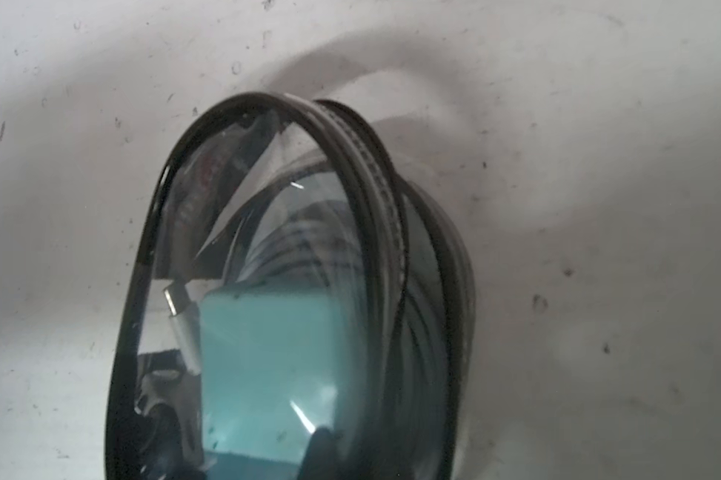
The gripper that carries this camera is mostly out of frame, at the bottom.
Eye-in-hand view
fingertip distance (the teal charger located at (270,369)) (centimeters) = 2
